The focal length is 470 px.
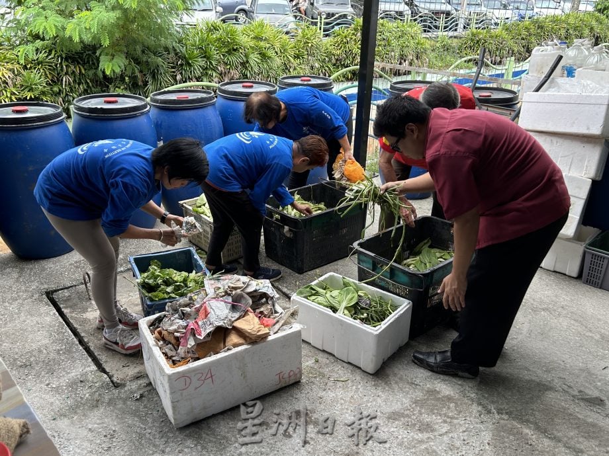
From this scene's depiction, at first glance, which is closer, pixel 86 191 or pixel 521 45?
pixel 86 191

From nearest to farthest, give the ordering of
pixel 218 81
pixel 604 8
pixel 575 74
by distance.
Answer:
pixel 575 74, pixel 218 81, pixel 604 8

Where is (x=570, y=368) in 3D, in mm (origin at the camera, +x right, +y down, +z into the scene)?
(1697, 898, 3006)

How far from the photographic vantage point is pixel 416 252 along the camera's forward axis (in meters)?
3.69

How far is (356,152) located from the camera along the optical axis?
504 centimetres

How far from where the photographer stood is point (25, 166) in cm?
399

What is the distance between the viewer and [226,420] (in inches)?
101

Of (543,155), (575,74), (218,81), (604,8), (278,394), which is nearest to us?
(543,155)

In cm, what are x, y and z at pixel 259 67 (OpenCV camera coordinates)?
(-94, -333, 978)

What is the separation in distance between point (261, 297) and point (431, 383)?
1.16m

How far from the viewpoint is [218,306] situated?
103 inches

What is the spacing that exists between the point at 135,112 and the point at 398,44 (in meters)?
8.23

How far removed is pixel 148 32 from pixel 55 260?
16.9 feet

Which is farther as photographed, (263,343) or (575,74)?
(575,74)

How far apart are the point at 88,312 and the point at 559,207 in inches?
126

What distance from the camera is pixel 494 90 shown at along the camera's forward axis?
18.0 ft

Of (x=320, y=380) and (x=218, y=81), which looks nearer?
(x=320, y=380)

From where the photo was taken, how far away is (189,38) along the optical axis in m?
9.17

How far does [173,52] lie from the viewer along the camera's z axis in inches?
346

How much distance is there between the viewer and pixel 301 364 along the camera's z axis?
2816 millimetres

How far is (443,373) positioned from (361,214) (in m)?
1.82

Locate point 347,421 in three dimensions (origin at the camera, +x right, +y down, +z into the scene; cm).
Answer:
(24, 106, 257)

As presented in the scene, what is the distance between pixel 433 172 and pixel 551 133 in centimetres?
232
